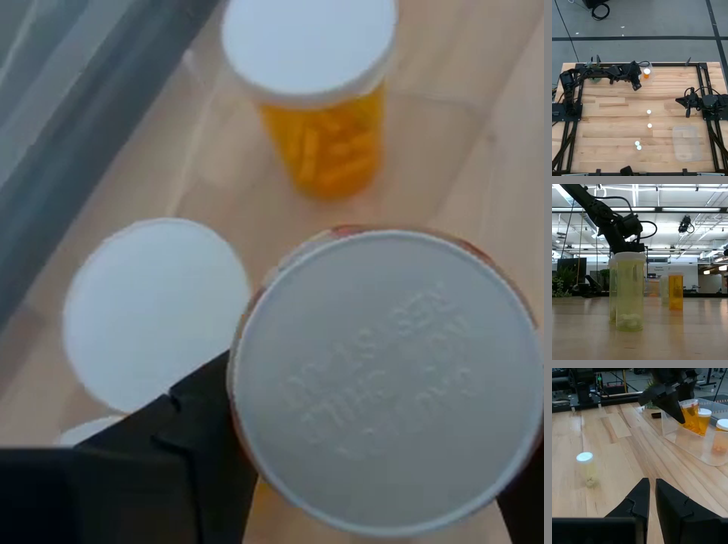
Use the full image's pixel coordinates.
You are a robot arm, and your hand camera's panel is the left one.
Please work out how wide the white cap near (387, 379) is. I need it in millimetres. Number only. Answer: 39
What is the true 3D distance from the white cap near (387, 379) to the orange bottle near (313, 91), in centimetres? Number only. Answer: 7.6
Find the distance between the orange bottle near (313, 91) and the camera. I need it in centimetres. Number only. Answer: 11.2
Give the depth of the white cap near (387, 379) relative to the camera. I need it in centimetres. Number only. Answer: 6.1
